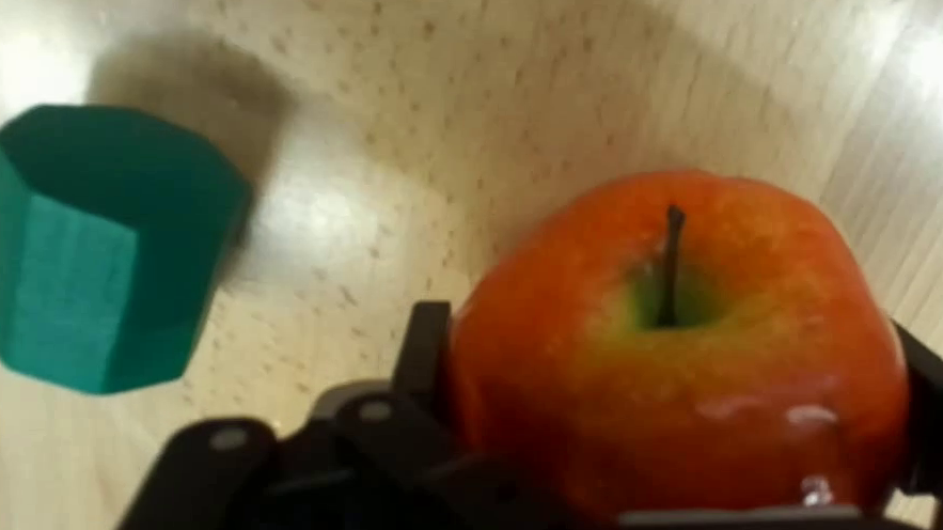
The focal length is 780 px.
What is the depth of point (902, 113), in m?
0.174
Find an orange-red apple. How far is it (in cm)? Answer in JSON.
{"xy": [681, 384], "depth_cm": 11.3}
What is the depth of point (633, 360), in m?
0.117
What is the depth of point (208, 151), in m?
0.165
